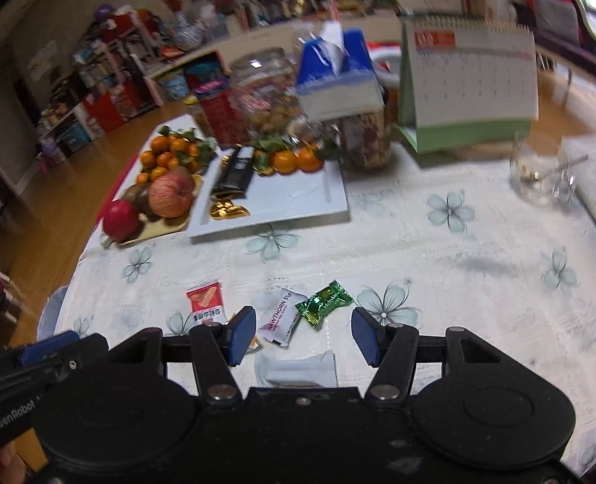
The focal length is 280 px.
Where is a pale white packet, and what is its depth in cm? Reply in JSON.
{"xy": [296, 369], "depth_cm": 25.1}
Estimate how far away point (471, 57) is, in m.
0.277
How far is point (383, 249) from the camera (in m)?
0.340
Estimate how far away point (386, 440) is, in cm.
4.2
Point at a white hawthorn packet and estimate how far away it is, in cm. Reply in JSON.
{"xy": [281, 317], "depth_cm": 29.8}
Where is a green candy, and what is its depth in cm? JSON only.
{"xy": [323, 303], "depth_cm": 29.5}
